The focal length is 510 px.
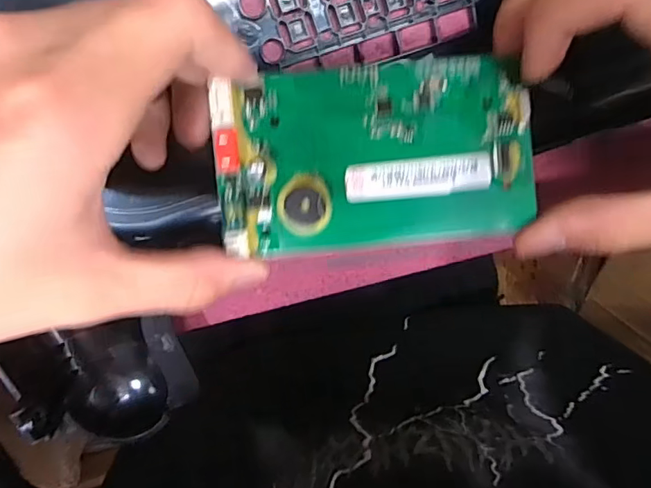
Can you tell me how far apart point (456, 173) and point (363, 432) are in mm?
200

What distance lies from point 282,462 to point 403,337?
13.0 cm

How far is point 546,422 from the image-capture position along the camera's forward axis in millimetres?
312

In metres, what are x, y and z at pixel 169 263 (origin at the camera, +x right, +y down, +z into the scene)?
(-0.046, 0.006, 0.151)

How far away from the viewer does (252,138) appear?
6.71 inches

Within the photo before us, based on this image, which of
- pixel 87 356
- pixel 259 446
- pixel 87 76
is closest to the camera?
pixel 87 76

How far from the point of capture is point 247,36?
0.192 meters

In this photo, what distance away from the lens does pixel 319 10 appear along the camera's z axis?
0.191m

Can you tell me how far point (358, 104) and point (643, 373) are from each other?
0.797ft

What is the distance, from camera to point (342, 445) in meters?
0.305

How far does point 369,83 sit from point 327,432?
235 millimetres

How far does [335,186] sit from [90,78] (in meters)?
0.082

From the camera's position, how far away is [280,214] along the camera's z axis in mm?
171

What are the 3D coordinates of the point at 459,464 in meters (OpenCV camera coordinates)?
(0.072, 0.118, 0.271)

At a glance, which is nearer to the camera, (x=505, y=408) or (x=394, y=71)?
(x=394, y=71)

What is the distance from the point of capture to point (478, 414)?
12.73 inches

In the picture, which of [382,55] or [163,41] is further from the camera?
[382,55]

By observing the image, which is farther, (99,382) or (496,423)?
(496,423)

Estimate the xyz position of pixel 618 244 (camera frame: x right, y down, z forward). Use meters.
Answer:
(0.095, 0.000, 0.165)

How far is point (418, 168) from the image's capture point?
17.3cm

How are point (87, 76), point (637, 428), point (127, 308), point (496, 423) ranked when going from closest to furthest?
point (87, 76), point (127, 308), point (637, 428), point (496, 423)

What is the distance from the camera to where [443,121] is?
17.3 cm

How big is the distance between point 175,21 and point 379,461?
0.795 feet
